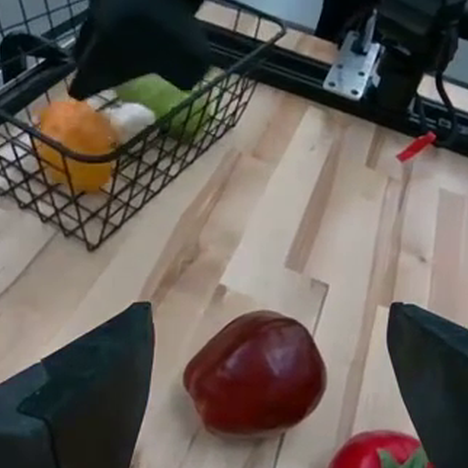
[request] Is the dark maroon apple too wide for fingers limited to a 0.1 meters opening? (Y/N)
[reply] N
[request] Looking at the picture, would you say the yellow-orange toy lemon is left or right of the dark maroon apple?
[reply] Left
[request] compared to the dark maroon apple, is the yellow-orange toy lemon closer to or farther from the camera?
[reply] Farther
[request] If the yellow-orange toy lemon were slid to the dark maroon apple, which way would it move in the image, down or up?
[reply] Down
